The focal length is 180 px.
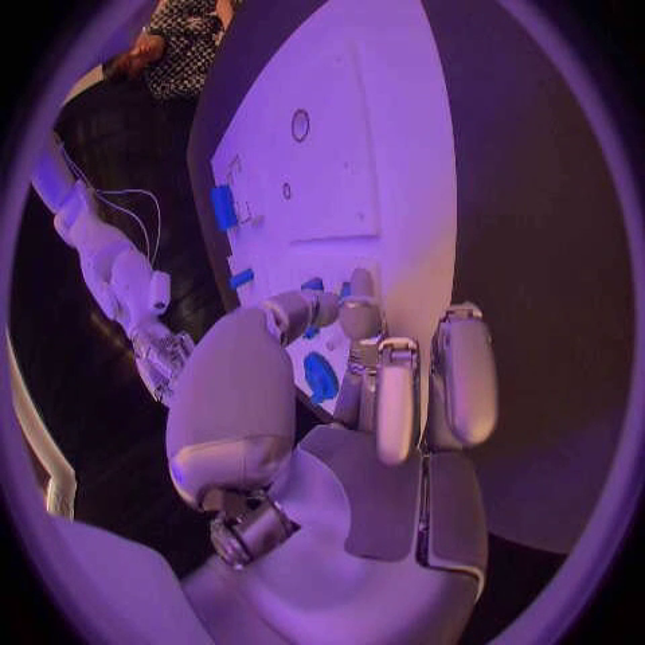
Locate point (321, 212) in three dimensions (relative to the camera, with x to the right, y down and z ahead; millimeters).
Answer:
(-2, -71, 136)

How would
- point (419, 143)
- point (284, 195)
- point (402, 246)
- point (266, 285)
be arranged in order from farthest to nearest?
point (266, 285) → point (284, 195) → point (402, 246) → point (419, 143)

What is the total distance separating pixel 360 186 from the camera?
106 millimetres

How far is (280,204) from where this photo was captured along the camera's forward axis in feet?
0.55

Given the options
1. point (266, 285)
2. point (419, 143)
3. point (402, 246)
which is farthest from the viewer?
point (266, 285)

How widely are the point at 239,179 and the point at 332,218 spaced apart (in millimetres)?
146

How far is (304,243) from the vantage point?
0.562 feet

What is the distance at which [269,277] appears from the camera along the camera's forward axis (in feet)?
0.81

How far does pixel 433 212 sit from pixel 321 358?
7.04 inches

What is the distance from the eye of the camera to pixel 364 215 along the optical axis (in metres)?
0.11

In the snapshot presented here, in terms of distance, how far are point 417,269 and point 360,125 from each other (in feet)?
0.28

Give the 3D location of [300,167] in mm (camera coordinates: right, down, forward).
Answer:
(-20, -104, 130)

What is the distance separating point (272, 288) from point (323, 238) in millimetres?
130

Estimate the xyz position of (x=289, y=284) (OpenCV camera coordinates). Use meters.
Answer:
(-0.042, -0.037, 0.214)

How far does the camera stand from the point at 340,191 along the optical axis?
117mm

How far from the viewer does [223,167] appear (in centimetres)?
23.5

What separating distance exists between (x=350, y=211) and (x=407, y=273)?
0.174 ft

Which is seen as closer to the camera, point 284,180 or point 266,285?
point 284,180

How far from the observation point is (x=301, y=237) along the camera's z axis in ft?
0.54

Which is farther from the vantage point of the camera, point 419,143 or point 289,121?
point 289,121

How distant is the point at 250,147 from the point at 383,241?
181mm

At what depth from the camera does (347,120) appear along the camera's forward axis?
0.298ft
